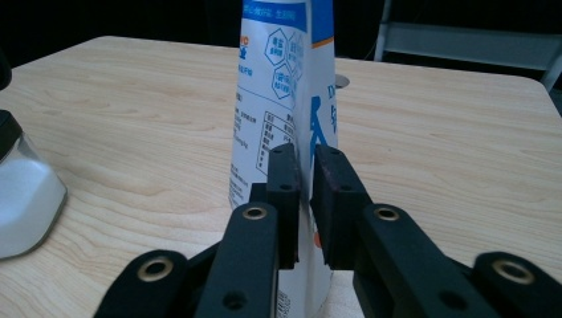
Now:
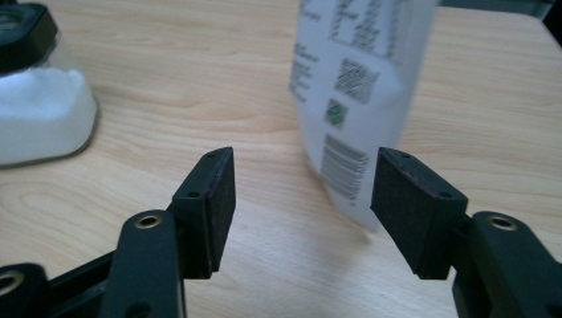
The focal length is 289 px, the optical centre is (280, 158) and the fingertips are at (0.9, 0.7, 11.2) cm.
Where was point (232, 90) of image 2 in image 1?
[200, 175]
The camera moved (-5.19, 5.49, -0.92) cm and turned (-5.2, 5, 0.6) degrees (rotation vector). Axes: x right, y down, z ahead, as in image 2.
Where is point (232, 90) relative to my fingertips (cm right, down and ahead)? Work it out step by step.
Match in image 1: (200, 175)
Lens distortion: small
With the camera's turn undone = (200, 175) rotated by (5.2, -5, -0.6) degrees = (172, 150)
Disparity in x = 172 − 232 = -60 px
Pixels from centre = 172 − 280 = -108 px
Depth = (focal length × move right − pixels from centre × move ahead) / disparity = (289 × (-5.19) − (-108) × (-0.92)) / (-60) = (-1499.91 − 99.36) / (-60) = -1599.27 / (-60) = 26.7 cm
Right of the camera = (x − centre x) × depth / focal length = (232 − 280) × 26.7 / 289 = -4.4 cm
Down from the camera = (y − centre y) × depth / focal length = (90 − 158) × 26.7 / 289 = -6.3 cm
Offset = (right, down, depth) − fingertips = (-4.4, -6.3, 26.7) − (0.9, 0.7, 11.2) = (-5.3, -7.0, 15.5) cm
Would the fingertips close on that exact spot? no
